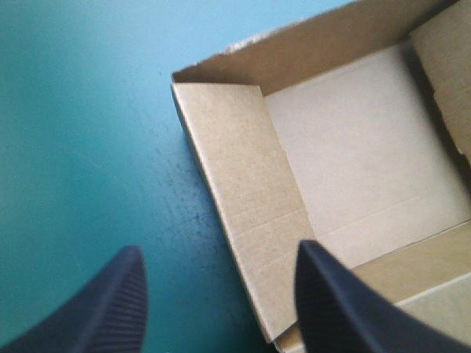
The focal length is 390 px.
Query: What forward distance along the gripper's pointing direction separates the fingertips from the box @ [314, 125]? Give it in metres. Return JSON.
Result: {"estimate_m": 0.266}
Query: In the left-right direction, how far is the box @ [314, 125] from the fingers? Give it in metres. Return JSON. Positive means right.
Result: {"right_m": 0.096}
